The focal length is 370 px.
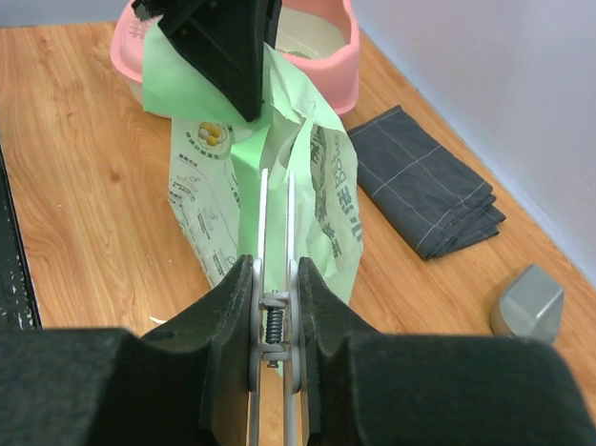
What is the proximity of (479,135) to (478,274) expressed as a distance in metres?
0.296

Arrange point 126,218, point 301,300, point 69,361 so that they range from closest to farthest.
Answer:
point 69,361, point 301,300, point 126,218

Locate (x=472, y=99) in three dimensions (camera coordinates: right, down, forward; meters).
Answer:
(0.323, -0.228, 0.681)

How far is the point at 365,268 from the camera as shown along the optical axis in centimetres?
49.8

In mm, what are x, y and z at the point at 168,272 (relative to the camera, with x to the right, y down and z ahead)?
(-151, 57, 431)

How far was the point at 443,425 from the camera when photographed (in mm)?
29

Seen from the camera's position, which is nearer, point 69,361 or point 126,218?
point 69,361

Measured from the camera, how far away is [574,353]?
0.504 meters

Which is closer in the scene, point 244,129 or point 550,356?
point 550,356

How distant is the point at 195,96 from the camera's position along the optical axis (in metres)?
0.267

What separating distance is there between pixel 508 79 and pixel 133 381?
733 mm

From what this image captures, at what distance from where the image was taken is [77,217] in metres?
0.440

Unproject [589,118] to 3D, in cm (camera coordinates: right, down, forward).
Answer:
(42.4, -15.2, 53.5)

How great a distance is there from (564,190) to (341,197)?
0.555 m

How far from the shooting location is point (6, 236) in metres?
0.409

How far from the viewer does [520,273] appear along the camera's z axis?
55.6 centimetres

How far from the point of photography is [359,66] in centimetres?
75.3

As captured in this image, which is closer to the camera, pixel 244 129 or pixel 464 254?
pixel 244 129

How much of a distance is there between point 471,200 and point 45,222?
23.17 inches

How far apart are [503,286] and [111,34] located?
75.5cm

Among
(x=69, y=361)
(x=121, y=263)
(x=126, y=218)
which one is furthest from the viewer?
(x=126, y=218)

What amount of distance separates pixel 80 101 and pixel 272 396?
48.8 cm

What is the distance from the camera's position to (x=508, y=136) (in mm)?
645
